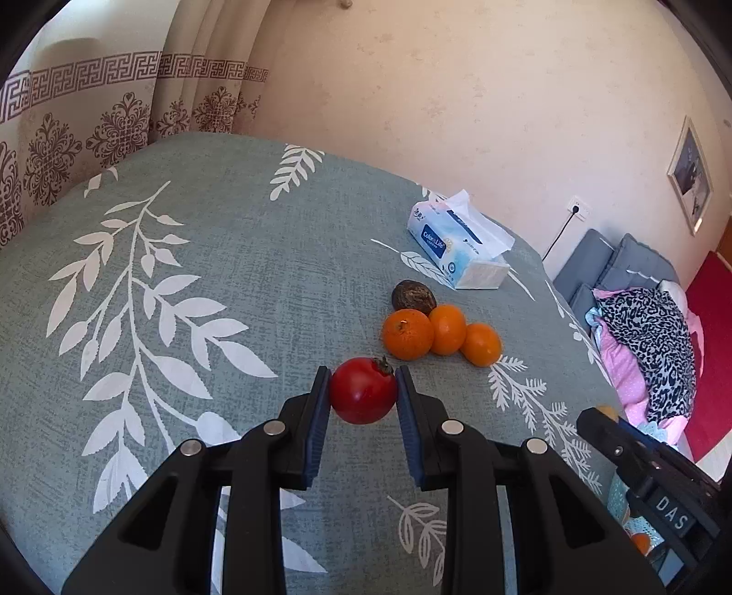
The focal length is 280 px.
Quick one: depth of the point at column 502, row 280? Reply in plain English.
The point at column 502, row 280 sits 0.346m from the camera.
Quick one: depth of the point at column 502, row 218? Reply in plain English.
The point at column 502, row 218 sits 1.158m from the camera.
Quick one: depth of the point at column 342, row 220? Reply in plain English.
The point at column 342, row 220 sits 0.334m from the camera.
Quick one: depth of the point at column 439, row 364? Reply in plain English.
The point at column 439, row 364 sits 0.227m from the camera.
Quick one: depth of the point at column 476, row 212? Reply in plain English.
The point at column 476, row 212 sits 0.342m from the camera.
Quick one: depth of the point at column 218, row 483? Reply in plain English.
The point at column 218, row 483 sits 0.063m from the camera.
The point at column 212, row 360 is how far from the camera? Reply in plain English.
The camera depth at the point at column 212, row 360 is 0.157m.
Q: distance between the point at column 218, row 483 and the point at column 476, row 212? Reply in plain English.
Taking depth into account, the point at column 218, row 483 and the point at column 476, row 212 are 0.382m apart.
